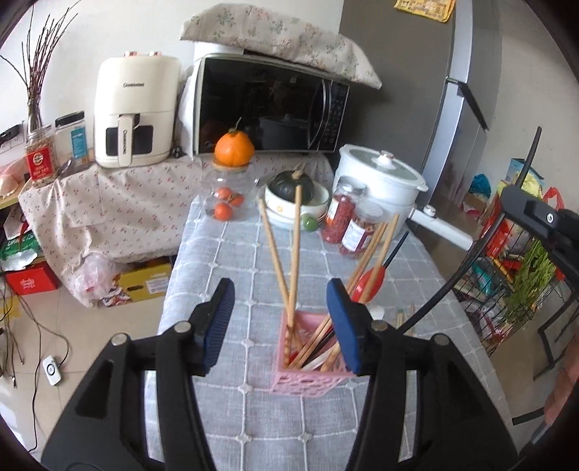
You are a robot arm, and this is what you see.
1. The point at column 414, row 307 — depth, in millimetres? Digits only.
365
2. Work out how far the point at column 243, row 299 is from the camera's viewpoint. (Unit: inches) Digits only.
13.3
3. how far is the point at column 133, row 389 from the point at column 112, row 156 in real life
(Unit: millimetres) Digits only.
565
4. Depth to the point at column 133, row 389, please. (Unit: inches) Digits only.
1.8
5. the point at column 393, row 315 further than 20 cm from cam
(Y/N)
Y
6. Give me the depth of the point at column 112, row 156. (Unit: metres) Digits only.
0.413
